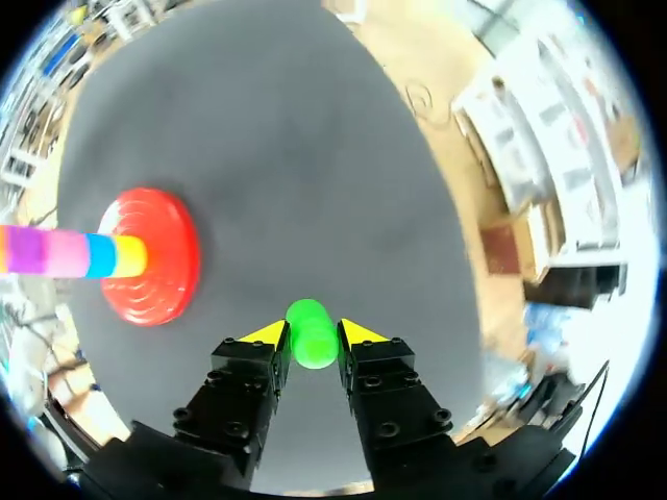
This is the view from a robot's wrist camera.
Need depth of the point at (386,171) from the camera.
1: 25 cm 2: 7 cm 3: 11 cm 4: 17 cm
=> 1: 25 cm
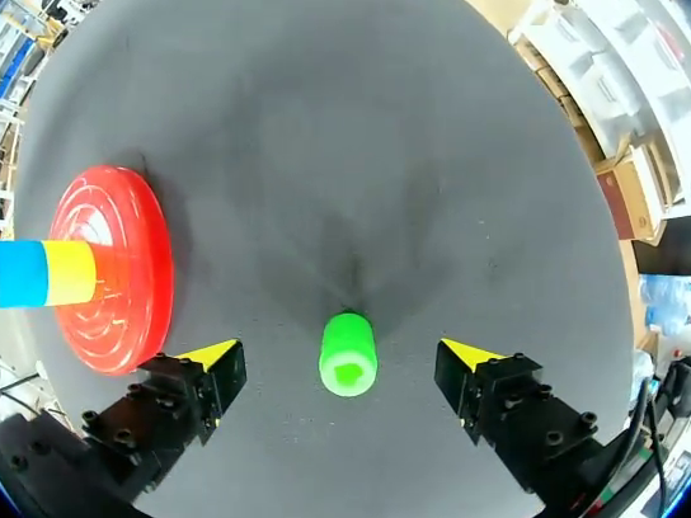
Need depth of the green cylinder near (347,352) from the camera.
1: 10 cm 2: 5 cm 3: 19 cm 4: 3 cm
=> 1: 10 cm
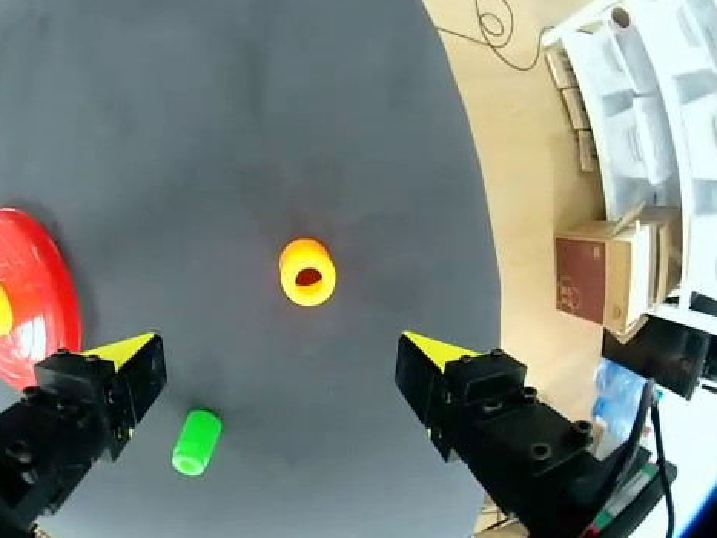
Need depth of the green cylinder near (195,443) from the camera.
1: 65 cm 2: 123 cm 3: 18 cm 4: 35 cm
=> 3: 18 cm
